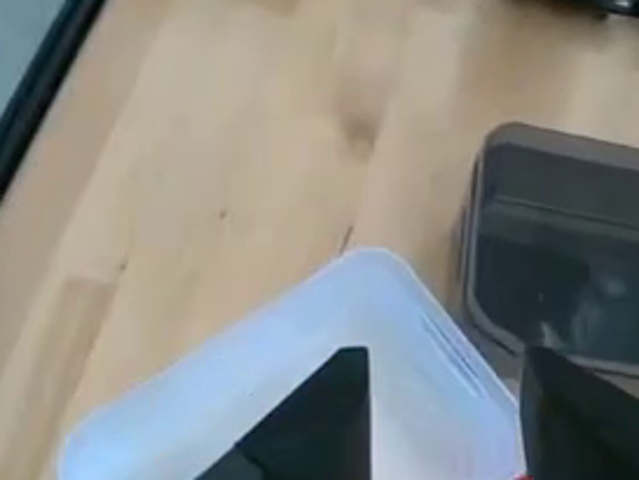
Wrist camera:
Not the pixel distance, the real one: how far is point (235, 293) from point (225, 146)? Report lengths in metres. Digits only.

0.119

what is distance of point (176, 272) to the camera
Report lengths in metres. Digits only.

0.527

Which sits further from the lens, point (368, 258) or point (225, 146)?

point (225, 146)

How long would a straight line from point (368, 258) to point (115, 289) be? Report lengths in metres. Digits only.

0.200

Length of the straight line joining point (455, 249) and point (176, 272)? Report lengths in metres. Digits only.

0.198

